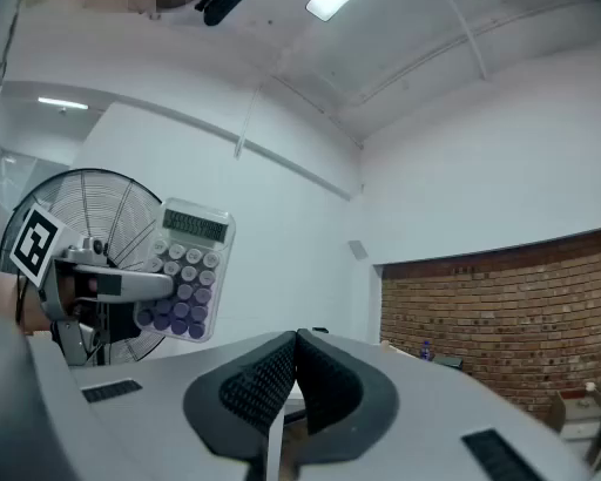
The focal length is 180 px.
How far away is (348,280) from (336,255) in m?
0.320

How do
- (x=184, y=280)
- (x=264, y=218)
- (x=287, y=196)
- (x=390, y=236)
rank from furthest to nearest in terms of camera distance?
(x=390, y=236) > (x=287, y=196) > (x=264, y=218) > (x=184, y=280)

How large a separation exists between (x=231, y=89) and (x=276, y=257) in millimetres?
1644

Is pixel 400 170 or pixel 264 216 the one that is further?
pixel 400 170

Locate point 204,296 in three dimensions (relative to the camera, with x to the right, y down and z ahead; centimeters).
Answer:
(-10.7, 6.3, 17.9)

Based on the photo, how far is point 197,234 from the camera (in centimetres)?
18.2

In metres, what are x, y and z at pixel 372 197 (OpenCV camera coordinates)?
(0.890, -0.527, 2.071)

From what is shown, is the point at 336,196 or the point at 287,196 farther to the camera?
the point at 336,196

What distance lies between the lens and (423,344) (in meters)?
1.337

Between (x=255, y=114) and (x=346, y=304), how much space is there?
2.092 metres

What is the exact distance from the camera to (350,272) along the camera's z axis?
188.2cm

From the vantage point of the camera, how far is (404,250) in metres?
1.618

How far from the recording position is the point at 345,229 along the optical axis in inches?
77.19

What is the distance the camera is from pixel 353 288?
1.881m

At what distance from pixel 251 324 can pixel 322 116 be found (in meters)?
2.451

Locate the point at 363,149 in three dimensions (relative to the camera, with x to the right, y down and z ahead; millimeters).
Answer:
(928, -1336, 2370)

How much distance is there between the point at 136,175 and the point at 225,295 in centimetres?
101.1

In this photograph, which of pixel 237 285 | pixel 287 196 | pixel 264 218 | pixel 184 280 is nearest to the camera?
pixel 184 280

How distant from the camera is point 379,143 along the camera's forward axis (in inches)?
83.81

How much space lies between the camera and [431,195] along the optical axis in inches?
58.41

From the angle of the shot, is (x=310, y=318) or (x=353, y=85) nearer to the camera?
(x=310, y=318)

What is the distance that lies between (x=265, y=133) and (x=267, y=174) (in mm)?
410

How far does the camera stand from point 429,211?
1480mm
